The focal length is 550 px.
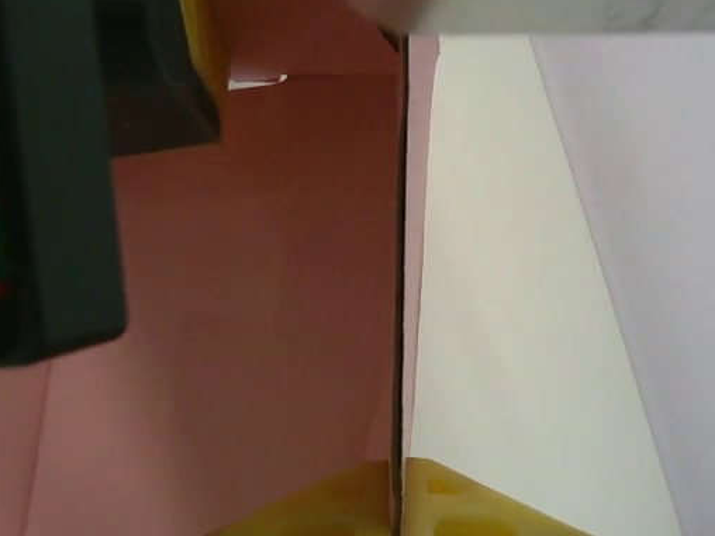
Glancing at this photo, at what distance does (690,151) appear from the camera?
384 millimetres

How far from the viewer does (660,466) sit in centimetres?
50.2

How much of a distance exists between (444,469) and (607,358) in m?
0.410

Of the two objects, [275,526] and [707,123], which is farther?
[707,123]

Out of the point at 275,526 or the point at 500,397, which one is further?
the point at 500,397

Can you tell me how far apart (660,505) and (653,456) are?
0.046m

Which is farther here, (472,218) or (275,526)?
(472,218)

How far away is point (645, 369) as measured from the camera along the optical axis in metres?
0.473

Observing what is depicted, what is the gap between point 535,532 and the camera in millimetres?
65

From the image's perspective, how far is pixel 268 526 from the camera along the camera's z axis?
70mm

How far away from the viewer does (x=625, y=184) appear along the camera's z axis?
419 millimetres

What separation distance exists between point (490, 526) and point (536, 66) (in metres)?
0.403

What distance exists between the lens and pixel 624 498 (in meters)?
0.433

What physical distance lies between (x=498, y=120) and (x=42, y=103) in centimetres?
34.7

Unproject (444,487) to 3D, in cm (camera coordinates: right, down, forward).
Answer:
(1.2, 3.1, 7.8)

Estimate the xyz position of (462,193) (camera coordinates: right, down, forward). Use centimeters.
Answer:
(6.1, -4.3, 31.5)

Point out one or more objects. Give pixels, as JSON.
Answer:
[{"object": "box", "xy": [265, 280]}]

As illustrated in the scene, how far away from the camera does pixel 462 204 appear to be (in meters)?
0.313
